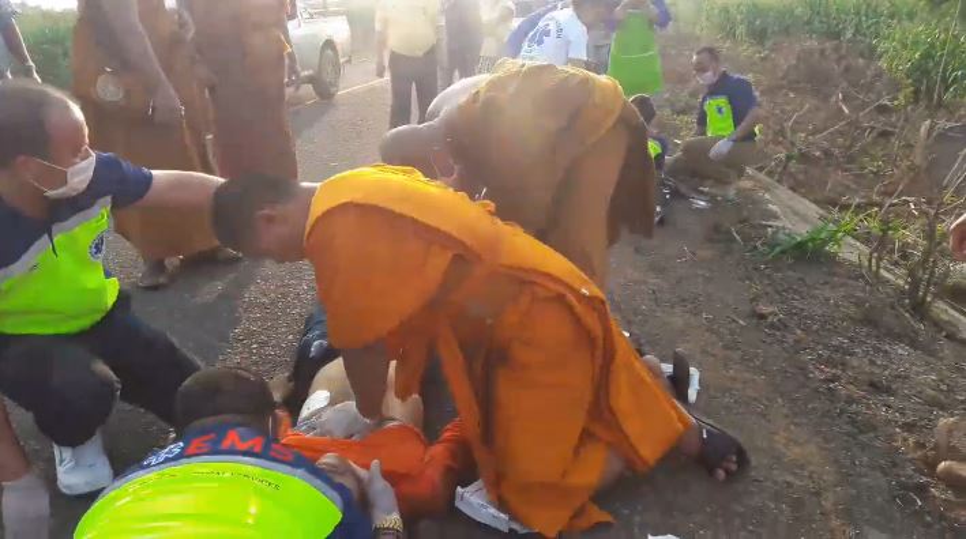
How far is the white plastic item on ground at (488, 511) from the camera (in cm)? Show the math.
Opposite edges: (472, 482), (525, 534)
Actual size ≈ 19.7 cm
Size in the image = √((525 − 472)² + (534 − 482)²) = 74 px
Focal length ≈ 770 px
Depth = focal length × actual size / size in the image = 770 × 19.7 / 74 = 205.0 cm
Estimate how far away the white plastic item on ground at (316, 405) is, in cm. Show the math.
Opposite edges: (299, 412), (331, 393)
Actual size ≈ 11.7 cm
Size in the image = √((331 − 299)² + (412 − 393)²) = 37 px
Depth = focal length × actual size / size in the image = 770 × 11.7 / 37 = 243.5 cm
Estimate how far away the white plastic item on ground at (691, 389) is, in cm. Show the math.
Opposite edges: (662, 363), (695, 403)
Actual size ≈ 17.7 cm
Size in the image = √((695 − 662)² + (403 − 363)²) = 52 px
Depth = focal length × actual size / size in the image = 770 × 17.7 / 52 = 262.1 cm
